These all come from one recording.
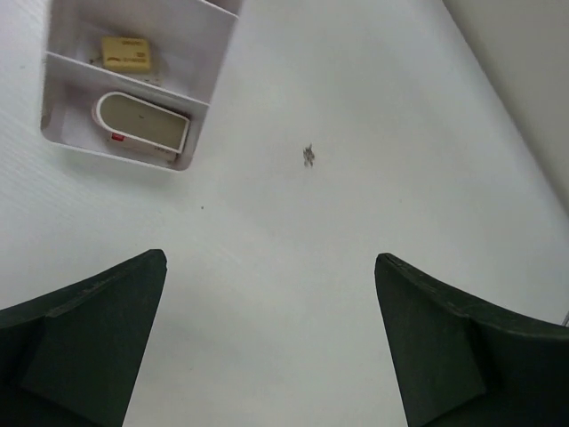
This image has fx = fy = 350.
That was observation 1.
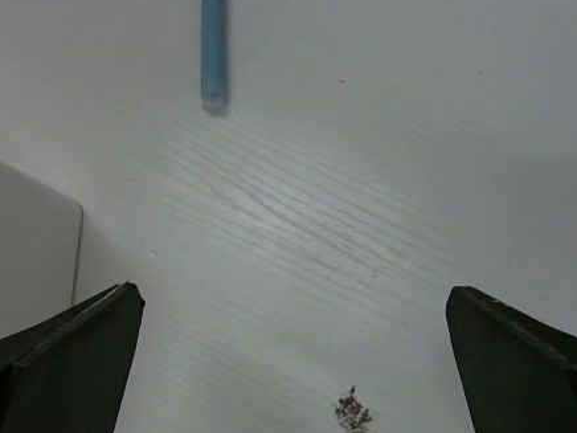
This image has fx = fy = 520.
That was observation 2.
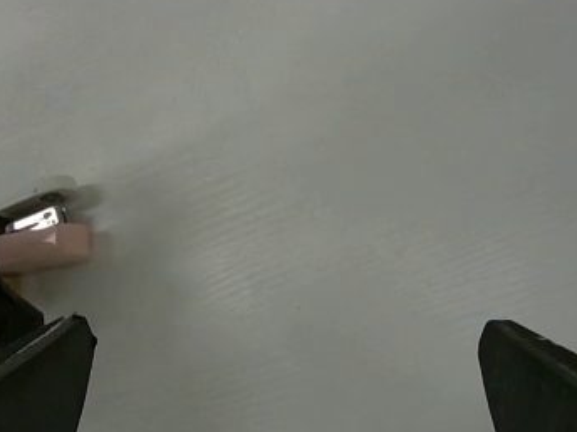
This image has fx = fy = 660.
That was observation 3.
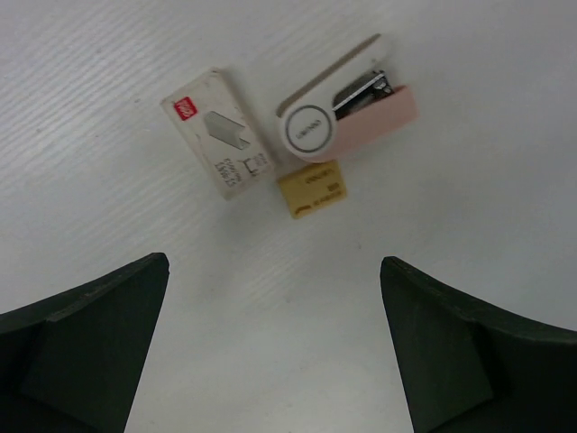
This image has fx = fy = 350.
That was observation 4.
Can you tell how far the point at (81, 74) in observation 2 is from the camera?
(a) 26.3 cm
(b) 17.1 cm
(a)
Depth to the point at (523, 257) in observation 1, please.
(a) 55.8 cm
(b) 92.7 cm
(a)
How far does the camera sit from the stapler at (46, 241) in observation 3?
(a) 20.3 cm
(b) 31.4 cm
(b)
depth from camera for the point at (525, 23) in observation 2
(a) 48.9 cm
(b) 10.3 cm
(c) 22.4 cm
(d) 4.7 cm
(c)
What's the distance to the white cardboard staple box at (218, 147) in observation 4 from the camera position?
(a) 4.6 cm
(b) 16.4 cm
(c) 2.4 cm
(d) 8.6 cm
(b)
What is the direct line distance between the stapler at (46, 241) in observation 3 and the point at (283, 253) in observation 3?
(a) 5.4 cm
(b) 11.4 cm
(b)
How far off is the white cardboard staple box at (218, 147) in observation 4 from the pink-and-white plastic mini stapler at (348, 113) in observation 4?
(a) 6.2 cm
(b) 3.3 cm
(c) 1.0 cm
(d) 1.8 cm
(a)
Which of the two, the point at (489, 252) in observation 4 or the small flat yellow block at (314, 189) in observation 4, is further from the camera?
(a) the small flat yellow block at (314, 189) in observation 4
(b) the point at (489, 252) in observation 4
(b)
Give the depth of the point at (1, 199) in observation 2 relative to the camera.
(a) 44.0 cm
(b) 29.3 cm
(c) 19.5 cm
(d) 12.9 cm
(c)
